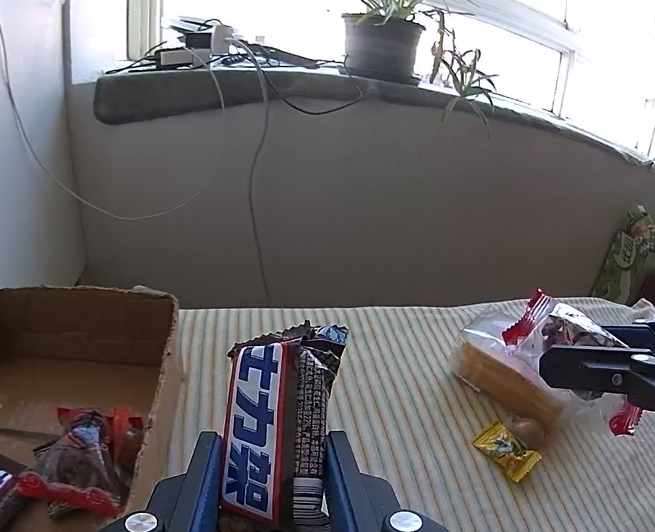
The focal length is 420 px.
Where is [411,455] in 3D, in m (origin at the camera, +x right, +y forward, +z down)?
(0.057, 0.245, 0.119)

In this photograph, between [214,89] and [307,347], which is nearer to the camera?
[307,347]

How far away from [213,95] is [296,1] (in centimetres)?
88.0

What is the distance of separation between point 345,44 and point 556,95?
52.54 inches

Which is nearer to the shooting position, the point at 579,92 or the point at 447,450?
the point at 447,450

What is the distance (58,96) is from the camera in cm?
49.0

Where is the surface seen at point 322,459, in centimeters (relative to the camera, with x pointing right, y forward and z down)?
(-0.1, 10.1, 5.0)

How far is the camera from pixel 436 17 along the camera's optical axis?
566 millimetres

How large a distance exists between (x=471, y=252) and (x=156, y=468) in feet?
2.44

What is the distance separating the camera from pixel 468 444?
258mm

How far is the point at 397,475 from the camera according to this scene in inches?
9.06

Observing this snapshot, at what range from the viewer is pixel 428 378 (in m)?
0.31

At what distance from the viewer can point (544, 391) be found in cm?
25.9

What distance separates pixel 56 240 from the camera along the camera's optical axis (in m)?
0.52

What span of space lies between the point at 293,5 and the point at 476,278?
1036 millimetres

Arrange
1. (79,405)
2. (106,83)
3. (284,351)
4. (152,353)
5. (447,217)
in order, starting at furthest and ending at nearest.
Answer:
(447,217) → (106,83) → (152,353) → (79,405) → (284,351)

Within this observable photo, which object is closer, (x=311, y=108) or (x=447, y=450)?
(x=447, y=450)

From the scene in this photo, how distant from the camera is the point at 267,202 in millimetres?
669

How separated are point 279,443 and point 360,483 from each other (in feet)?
0.08

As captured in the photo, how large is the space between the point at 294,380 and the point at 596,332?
145 mm

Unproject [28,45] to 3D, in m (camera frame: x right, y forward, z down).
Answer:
(-0.353, 0.371, -0.301)

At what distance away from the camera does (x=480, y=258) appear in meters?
0.82

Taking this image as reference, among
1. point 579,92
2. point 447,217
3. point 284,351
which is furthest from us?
point 579,92
